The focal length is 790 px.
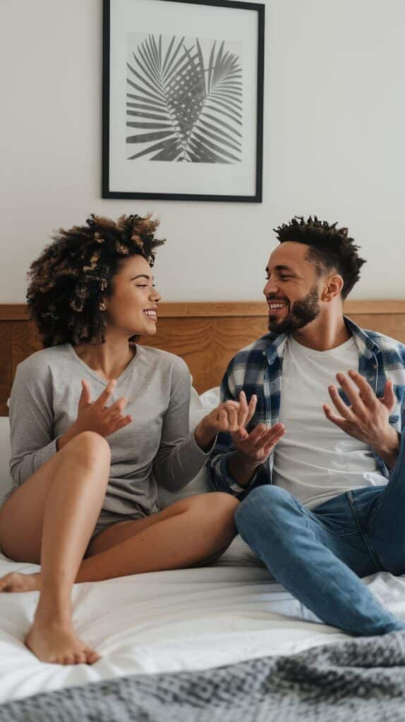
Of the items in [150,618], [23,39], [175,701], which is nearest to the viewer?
[175,701]

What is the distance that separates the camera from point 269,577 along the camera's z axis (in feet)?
5.23

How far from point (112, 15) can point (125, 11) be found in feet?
0.14

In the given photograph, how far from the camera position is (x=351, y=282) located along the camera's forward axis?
2109 mm

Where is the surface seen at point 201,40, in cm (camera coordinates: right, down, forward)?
(0, -99, 244)

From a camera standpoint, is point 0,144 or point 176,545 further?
point 0,144

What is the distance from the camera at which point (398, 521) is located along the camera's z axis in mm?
1555

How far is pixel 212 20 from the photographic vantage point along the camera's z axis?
2439mm

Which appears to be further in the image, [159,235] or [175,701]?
[159,235]

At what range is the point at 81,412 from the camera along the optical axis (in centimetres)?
156

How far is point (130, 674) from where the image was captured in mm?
1100

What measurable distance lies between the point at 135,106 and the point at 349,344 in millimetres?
1010

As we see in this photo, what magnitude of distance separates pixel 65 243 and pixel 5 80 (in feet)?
2.32

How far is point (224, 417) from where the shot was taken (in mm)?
1658

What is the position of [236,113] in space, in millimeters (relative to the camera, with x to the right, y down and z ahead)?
(108, -780, 2494)

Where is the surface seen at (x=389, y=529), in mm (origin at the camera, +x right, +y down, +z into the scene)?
(371, 333, 1570)

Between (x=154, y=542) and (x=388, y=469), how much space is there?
601 mm

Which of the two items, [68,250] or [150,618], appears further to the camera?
[68,250]

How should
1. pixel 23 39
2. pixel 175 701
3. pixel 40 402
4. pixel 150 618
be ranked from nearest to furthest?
pixel 175 701, pixel 150 618, pixel 40 402, pixel 23 39

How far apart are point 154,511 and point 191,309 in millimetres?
768

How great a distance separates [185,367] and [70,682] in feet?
3.18

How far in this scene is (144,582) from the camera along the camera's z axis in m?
1.49

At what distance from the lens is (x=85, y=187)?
93.4 inches
